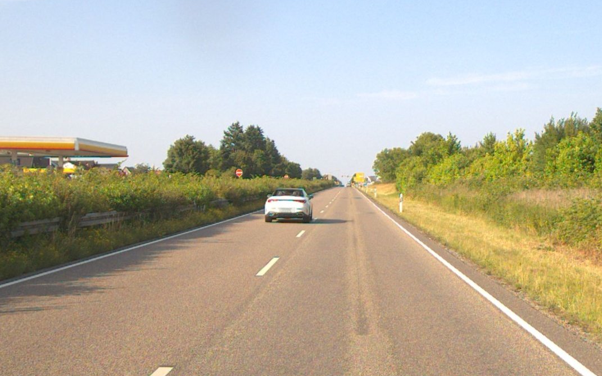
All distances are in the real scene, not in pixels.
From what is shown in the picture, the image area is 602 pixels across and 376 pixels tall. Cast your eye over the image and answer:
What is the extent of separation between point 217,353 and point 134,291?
5220mm

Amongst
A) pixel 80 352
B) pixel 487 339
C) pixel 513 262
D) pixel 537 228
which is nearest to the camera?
pixel 80 352

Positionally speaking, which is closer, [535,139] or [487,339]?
[487,339]

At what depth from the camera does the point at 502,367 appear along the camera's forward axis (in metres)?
7.78

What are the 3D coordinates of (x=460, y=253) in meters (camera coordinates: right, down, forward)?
(3.88, 1.53, 21.94)

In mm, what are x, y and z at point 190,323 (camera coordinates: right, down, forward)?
(-1224, 1442, 10242)

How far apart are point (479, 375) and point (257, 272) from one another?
30.2ft

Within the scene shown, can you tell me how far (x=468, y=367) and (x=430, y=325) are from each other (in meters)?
2.38

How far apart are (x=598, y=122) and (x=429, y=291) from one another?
177 ft

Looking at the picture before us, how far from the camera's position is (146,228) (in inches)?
1014

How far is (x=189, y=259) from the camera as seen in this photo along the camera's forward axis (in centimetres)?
1907

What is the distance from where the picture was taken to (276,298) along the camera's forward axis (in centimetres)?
1260

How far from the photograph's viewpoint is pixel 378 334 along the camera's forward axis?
31.6 ft

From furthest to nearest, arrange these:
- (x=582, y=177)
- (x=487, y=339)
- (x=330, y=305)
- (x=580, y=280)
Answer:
(x=582, y=177) > (x=580, y=280) > (x=330, y=305) > (x=487, y=339)

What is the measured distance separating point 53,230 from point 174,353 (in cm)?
1186

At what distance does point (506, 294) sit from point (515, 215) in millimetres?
25411

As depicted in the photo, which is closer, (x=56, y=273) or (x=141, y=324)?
(x=141, y=324)

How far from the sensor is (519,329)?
982 cm

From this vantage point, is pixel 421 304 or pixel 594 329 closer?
pixel 594 329

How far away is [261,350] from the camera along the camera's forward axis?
28.3 ft

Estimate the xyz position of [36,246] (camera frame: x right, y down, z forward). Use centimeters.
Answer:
(-518, 110, 1829)

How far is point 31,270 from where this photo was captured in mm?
16299

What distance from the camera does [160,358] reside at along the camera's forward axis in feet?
27.3
